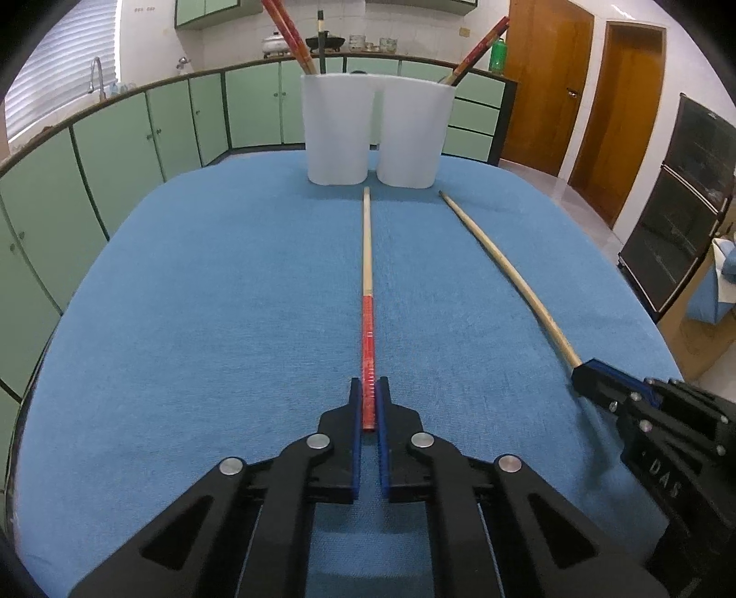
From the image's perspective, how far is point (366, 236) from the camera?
206 mm

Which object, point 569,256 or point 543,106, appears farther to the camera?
point 543,106

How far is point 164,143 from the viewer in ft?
3.456

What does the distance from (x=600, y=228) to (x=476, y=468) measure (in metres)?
2.339

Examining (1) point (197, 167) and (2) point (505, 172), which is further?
(1) point (197, 167)

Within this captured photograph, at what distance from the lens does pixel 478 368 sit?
0.471ft

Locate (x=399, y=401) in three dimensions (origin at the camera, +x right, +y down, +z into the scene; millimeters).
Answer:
(15, 42, 130)

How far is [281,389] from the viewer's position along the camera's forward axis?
0.130 meters

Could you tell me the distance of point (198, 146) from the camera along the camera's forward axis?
55.04 inches

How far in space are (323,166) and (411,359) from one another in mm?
219

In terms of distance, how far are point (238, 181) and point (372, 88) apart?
0.189 metres

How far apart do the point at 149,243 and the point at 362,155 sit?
0.230 m

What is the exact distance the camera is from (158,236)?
0.695ft

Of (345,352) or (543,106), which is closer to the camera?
(345,352)

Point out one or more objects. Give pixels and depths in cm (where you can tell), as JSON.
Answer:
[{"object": "dark oven", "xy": [681, 198]}, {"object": "red handle", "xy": [367, 299], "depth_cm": 16.4}, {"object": "blue-clothed table", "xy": [207, 299], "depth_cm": 16.4}, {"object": "white two-compartment holder", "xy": [337, 132], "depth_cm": 22.9}, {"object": "wooden chopstick", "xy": [509, 267], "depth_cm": 19.5}]

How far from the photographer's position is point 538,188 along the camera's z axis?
177.1cm

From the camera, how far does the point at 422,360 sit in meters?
0.145

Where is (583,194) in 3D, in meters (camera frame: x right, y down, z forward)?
(2.054, -1.122, 1.923)
